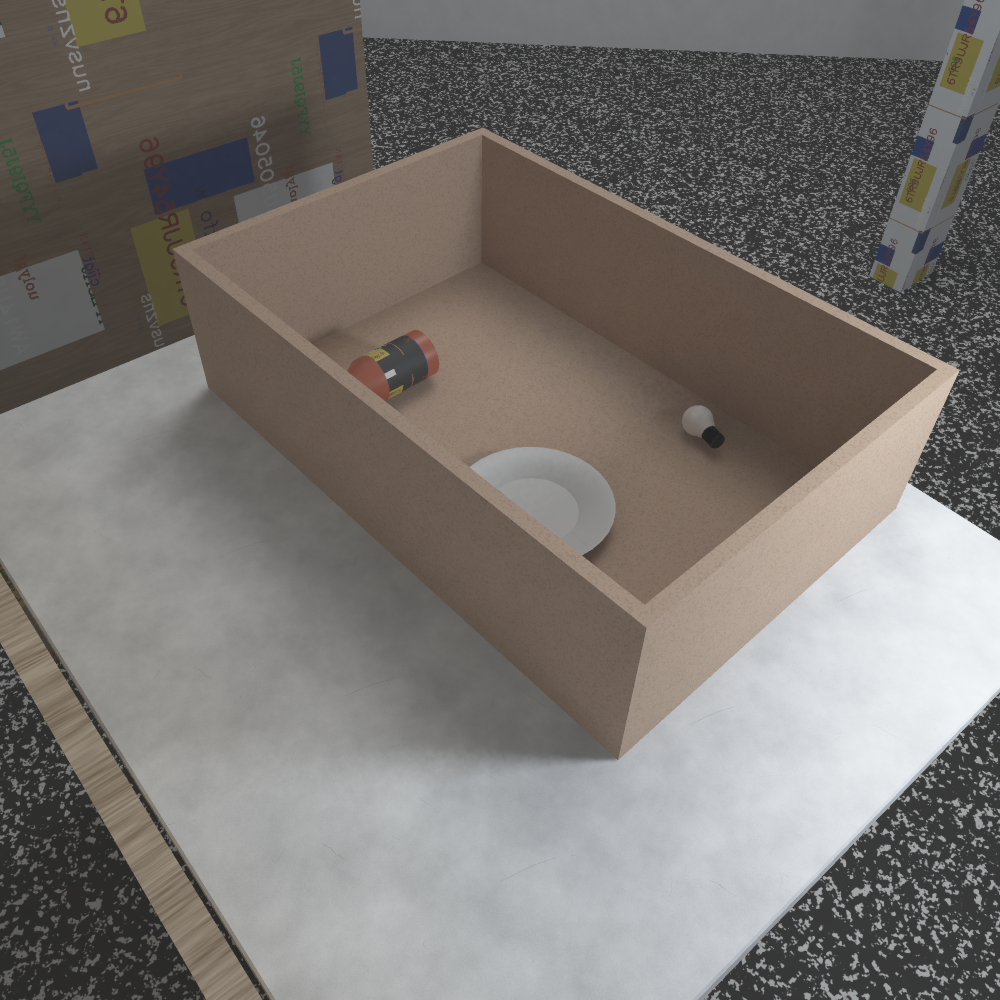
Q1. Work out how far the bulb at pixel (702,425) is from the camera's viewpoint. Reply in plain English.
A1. Roughly 96.4 cm from the viewpoint.

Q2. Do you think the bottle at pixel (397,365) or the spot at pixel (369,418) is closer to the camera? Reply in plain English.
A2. The spot at pixel (369,418) is nearer.

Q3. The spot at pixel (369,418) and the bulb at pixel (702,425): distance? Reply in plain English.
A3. Approximately 36.8 cm.

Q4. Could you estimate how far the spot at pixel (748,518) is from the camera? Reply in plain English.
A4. About 90.8 cm from the camera.

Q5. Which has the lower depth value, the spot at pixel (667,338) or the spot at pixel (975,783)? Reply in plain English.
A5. It's the spot at pixel (667,338).

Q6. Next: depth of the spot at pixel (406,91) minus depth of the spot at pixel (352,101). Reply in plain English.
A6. It's 189.9 cm farther away.

